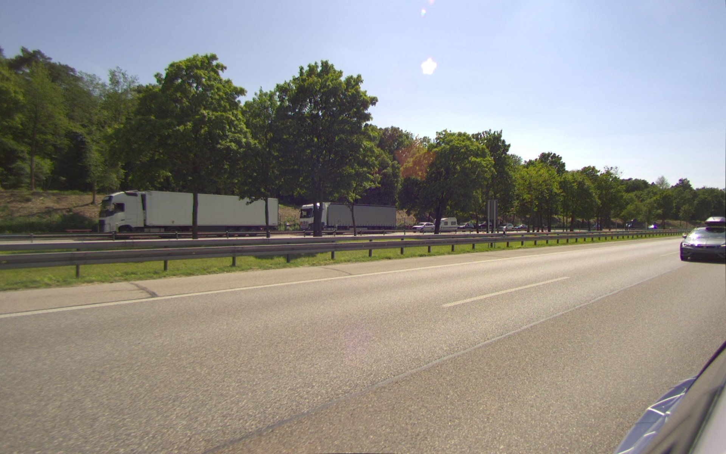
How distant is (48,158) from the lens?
5194cm

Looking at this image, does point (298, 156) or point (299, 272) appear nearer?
point (299, 272)

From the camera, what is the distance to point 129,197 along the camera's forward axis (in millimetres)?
30814

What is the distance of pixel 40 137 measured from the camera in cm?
5046

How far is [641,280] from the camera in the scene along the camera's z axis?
32.0 ft

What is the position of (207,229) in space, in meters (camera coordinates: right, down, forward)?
(-14.36, 0.67, 35.71)

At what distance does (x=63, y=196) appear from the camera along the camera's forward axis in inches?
1649

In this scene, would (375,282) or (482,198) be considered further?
(482,198)

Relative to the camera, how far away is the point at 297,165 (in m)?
23.5

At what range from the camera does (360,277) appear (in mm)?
10237

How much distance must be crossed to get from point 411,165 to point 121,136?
88.3ft

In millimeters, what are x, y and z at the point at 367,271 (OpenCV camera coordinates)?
(292, 1430, 11480)

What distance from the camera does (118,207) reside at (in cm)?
3223

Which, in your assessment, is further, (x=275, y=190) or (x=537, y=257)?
(x=275, y=190)

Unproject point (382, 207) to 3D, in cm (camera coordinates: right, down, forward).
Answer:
(357, -208, 5469)

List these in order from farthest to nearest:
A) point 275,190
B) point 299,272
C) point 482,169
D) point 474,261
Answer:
1. point 482,169
2. point 275,190
3. point 474,261
4. point 299,272

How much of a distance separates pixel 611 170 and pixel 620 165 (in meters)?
6.55

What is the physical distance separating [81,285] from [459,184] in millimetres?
32216

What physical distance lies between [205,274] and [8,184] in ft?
170

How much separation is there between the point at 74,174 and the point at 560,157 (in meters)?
72.0

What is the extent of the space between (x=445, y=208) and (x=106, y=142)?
87.4 feet

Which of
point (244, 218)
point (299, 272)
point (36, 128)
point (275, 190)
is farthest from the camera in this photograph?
point (36, 128)

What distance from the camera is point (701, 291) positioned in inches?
326
